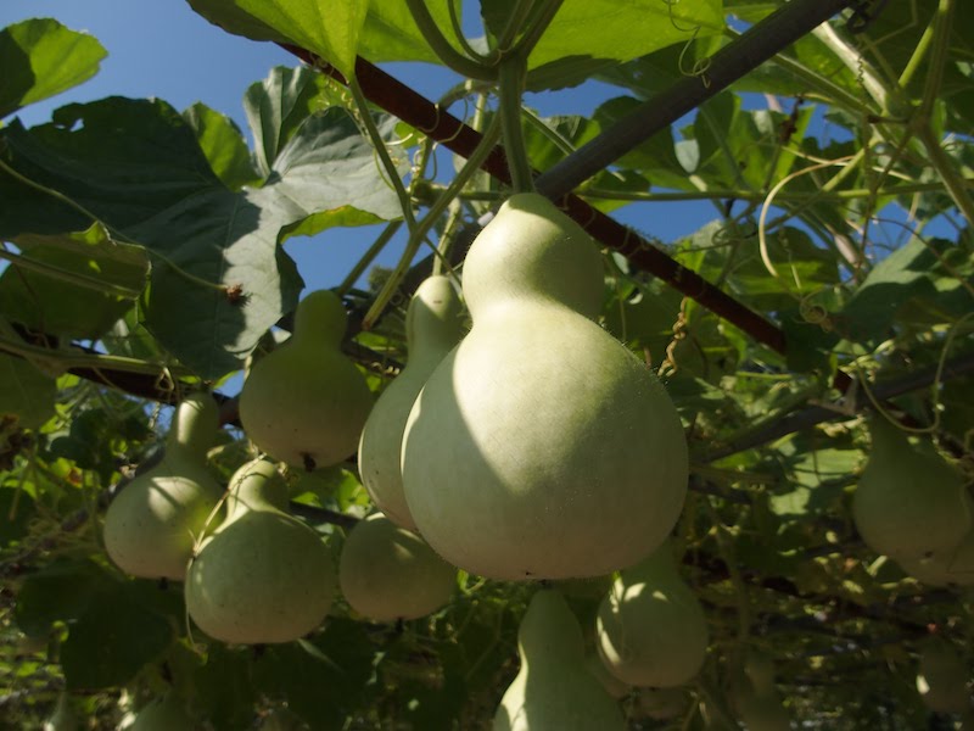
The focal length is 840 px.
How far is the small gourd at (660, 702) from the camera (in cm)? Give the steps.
Endpoints: (638, 704), (688, 703)
Actual span ≈ 13.7 cm
Apparent span = sqrt((688 - 638)^2 + (704 - 703)^2) = 50 px
Distance = focal length * actual span / apparent span = 840 * 13.7 / 50 = 230.2 cm
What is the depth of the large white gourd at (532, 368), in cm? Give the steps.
Endpoints: (535, 193), (535, 579)
Actual span ≈ 23.3 cm
Apparent span = 579 - 193 = 386 px
Distance = focal length * actual span / apparent span = 840 * 23.3 / 386 = 50.7 cm
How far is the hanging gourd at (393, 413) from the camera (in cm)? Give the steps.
Endpoints: (442, 274), (388, 518)
Actual span ≈ 21.4 cm
Apparent span = sqrt((442 - 388)^2 + (518 - 274)^2) = 250 px
Distance = focal length * actual span / apparent span = 840 * 21.4 / 250 = 71.9 cm
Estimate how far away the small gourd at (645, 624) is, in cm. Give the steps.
Endpoints: (666, 543), (666, 688)
Actual span ≈ 21.7 cm
Apparent span = 688 - 543 = 145 px
Distance = focal length * actual span / apparent span = 840 * 21.7 / 145 = 125.7 cm
